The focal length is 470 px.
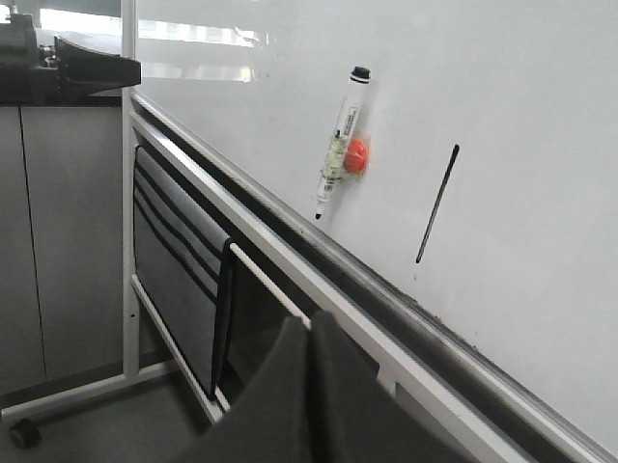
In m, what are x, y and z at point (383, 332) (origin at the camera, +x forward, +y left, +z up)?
(0.412, -0.062, -0.097)

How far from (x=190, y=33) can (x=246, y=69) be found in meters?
0.173

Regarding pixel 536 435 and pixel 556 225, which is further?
pixel 536 435

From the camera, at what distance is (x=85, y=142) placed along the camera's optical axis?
940 millimetres

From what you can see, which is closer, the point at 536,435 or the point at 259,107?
the point at 536,435

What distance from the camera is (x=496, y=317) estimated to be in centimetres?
30.7

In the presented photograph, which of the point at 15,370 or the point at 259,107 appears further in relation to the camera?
the point at 15,370

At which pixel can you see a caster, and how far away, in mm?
[24, 432], 1153 mm

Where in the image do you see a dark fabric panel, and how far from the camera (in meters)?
[179,261], 0.800 meters

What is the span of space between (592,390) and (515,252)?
8.5 cm

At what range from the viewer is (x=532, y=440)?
30.1cm

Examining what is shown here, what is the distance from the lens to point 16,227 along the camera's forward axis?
952mm

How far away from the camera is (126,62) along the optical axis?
1.417 feet

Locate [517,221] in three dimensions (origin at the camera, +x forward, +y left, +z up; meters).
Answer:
(0.287, -0.123, 0.000)

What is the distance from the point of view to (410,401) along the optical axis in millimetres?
383

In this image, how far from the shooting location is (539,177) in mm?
273

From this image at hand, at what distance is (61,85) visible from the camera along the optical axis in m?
0.393

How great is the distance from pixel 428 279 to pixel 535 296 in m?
0.082

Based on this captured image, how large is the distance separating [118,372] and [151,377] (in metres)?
0.100
